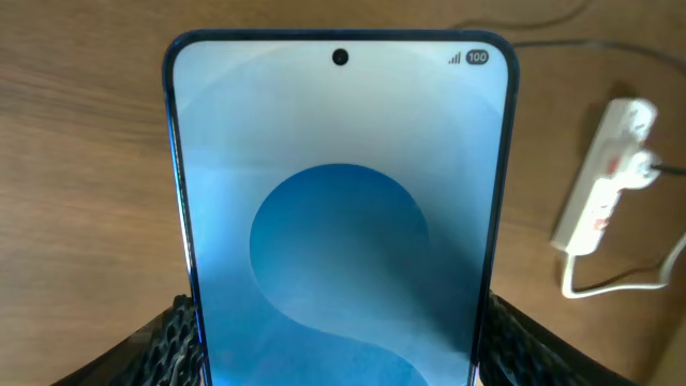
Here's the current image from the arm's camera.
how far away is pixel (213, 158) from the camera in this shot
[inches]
3.1 inches
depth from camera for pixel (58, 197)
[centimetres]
26.5 centimetres
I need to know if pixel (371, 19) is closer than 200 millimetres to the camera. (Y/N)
N
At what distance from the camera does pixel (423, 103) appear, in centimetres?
7.5 centimetres
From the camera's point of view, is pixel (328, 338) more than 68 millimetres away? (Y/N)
Y
